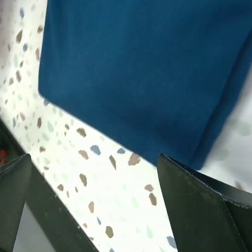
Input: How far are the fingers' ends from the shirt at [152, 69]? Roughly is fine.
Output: 9 centimeters
